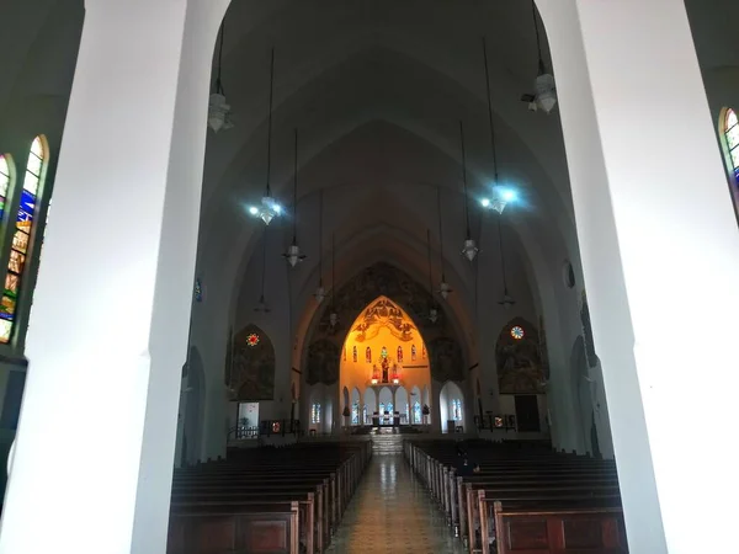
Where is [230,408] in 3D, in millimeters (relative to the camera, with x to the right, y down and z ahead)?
(-5738, 5432, 19781)

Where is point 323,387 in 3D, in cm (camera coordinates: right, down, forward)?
(-260, 619, 2684)

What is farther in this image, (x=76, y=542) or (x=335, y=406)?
(x=335, y=406)

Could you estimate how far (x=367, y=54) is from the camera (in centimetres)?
1181

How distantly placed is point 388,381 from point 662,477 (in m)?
32.8

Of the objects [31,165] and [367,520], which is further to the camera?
[31,165]

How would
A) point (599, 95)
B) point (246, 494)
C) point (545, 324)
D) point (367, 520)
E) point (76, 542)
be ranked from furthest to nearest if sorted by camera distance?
1. point (545, 324)
2. point (367, 520)
3. point (246, 494)
4. point (599, 95)
5. point (76, 542)

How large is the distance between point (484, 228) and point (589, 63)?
50.5ft

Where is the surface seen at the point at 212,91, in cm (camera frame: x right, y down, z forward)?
(-290, -342, 881)

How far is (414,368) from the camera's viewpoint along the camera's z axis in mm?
34500

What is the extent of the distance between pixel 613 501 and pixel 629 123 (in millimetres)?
3574

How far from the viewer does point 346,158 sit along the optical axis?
16.1 m

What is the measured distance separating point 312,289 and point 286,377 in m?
4.16

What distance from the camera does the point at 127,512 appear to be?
158cm

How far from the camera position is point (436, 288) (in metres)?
24.5

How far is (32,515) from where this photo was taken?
1565 millimetres

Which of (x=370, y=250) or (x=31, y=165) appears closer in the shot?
(x=31, y=165)

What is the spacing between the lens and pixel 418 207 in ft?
61.9

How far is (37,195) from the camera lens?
30.5 ft

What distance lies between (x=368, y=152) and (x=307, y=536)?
1329 cm

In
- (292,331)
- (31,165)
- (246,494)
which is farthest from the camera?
(292,331)

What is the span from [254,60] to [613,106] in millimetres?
9864

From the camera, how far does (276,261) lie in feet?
63.9
